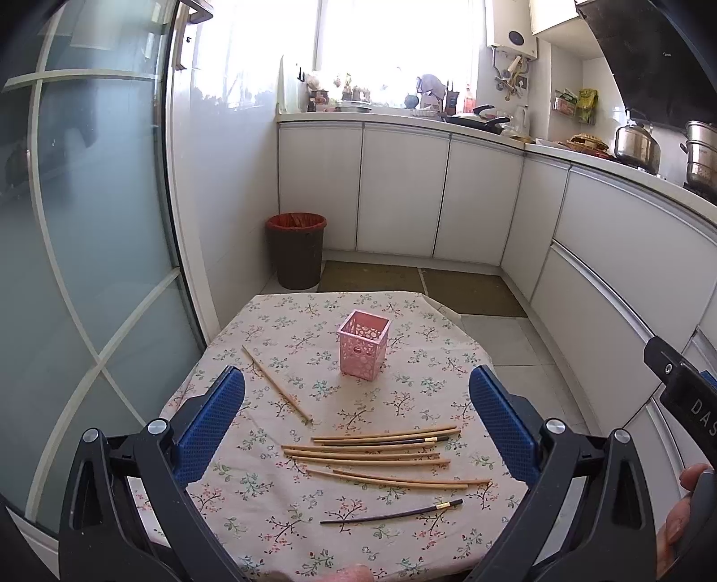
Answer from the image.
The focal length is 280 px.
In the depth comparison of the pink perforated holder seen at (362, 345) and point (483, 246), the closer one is the pink perforated holder seen at (362, 345).
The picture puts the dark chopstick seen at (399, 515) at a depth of 0.9 ft.
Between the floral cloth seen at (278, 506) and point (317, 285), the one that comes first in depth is the floral cloth seen at (278, 506).
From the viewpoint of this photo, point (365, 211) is 4.3 ft away.
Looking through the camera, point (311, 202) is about 4.3 ft away.
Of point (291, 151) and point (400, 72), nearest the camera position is point (291, 151).
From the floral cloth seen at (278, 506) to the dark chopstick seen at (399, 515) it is 0.5 ft.
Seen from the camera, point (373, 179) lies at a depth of 4.0 ft.
